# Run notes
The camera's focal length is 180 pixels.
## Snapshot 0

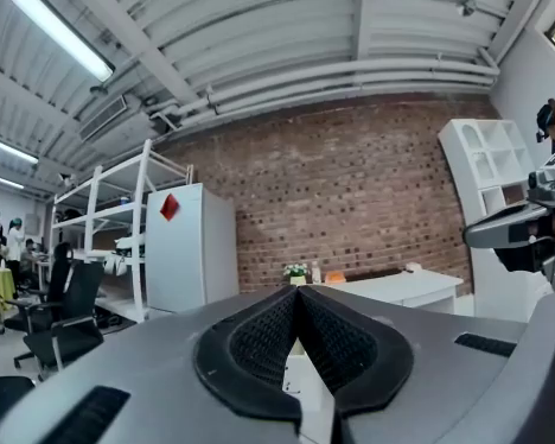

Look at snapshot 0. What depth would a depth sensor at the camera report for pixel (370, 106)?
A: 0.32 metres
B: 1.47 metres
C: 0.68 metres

B

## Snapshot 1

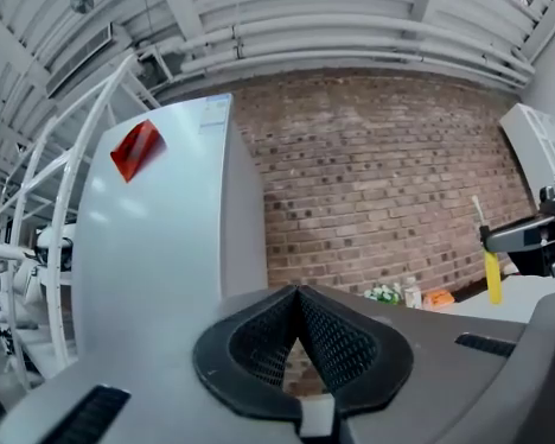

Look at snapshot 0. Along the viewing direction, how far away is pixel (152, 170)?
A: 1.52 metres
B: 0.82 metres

A

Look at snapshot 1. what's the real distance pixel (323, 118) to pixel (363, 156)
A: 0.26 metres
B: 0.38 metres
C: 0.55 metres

B

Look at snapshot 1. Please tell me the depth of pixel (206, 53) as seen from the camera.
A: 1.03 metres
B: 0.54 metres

A

